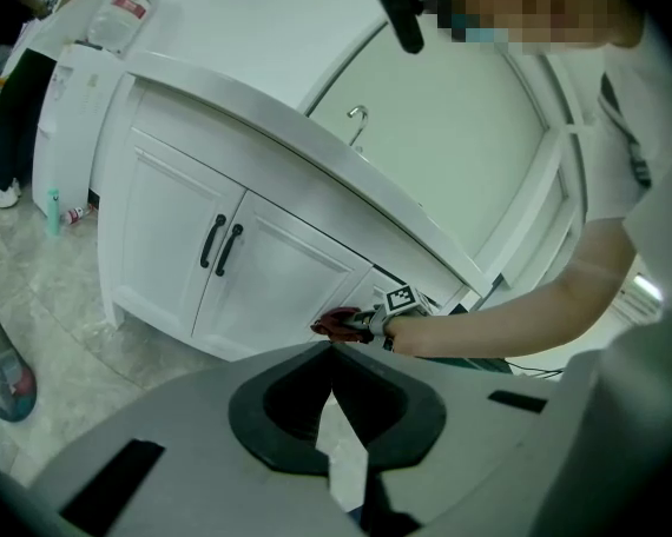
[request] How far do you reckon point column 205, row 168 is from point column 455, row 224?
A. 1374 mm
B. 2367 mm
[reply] A
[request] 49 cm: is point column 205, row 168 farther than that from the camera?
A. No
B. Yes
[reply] A
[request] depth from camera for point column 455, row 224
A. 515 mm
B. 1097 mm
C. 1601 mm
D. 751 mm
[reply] B
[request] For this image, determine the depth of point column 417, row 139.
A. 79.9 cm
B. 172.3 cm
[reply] A
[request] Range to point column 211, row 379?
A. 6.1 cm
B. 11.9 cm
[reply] A
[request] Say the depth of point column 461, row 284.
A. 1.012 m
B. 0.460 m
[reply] B
